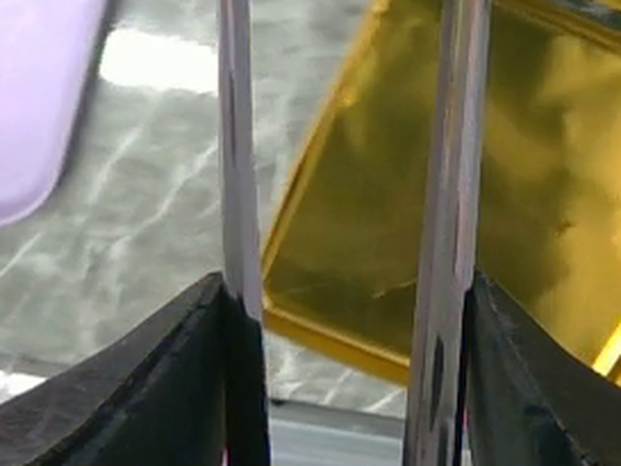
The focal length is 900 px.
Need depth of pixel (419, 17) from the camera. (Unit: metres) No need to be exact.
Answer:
The depth is 0.35 m.
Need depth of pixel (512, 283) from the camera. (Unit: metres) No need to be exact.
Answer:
The depth is 0.40 m.
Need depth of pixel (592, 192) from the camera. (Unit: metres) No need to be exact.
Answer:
The depth is 0.38 m.
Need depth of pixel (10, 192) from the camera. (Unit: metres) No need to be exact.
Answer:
The depth is 0.39 m.
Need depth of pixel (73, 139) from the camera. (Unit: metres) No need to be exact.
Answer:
The depth is 0.38 m.
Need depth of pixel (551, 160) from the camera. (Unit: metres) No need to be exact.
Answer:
The depth is 0.37 m.
